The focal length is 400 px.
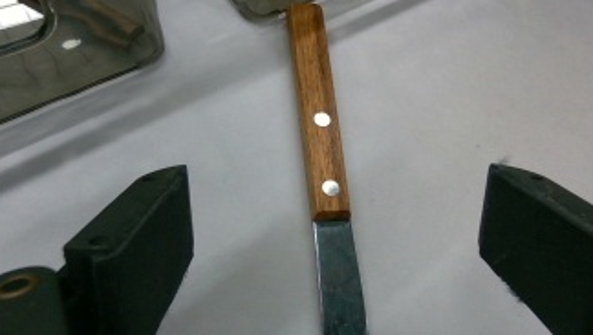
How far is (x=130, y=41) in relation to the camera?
0.466 ft

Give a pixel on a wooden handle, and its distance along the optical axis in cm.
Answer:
[317,112], 14.6 cm

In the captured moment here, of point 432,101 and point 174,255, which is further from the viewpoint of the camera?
point 432,101

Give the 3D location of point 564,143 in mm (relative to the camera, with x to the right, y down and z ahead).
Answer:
(117, -10, 168)

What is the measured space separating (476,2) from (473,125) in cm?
8.0

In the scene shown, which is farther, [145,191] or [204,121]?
[204,121]

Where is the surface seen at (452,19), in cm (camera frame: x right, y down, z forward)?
(7.8, -7.4, 19.4)

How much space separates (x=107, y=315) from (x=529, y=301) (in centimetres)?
8.0

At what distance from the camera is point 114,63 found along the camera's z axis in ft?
0.475

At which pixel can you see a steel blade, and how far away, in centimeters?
[343, 304], 12.3 centimeters

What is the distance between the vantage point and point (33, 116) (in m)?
0.141

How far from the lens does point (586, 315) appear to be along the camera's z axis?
0.068 metres

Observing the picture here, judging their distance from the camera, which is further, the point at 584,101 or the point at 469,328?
the point at 584,101

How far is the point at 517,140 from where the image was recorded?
16.6 centimetres

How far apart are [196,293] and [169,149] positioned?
0.052 meters

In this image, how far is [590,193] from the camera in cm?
15.9

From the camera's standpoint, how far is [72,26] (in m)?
0.122

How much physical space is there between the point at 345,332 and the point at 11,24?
13.1cm

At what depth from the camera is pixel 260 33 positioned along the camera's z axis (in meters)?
0.173
